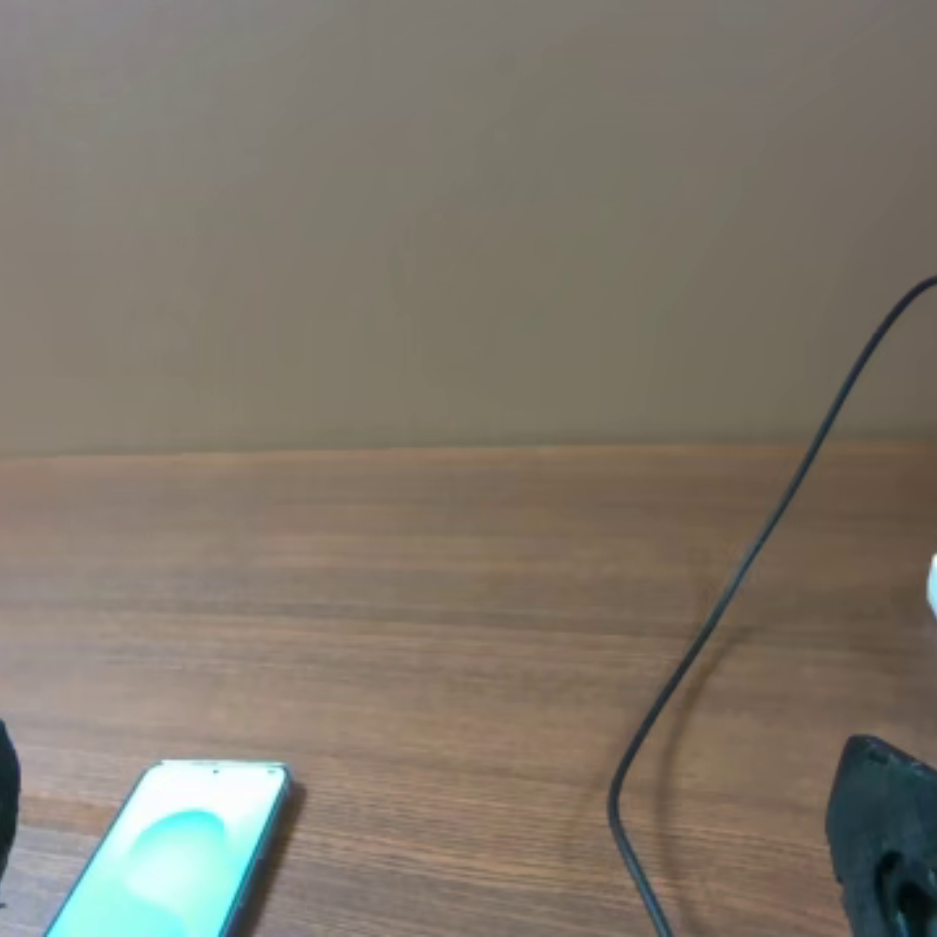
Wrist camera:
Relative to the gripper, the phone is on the left.
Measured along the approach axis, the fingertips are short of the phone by 14.3 cm.
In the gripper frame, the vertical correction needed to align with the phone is 19.5 cm down.
